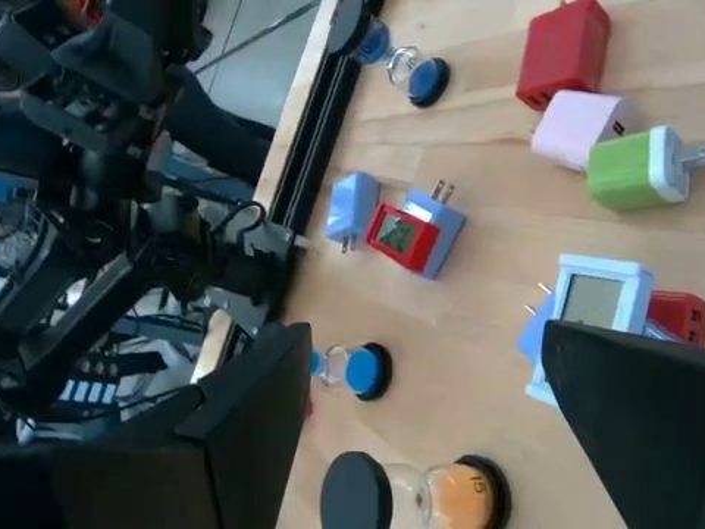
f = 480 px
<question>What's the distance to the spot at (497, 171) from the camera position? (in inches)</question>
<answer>13.1</answer>
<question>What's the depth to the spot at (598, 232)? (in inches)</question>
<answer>10.2</answer>
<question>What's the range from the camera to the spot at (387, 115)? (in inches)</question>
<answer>18.6</answer>
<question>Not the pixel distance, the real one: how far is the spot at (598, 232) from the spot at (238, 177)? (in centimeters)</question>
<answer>185.5</answer>
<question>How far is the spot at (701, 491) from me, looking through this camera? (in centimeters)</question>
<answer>6.0</answer>
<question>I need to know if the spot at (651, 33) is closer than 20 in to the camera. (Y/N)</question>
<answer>Y</answer>
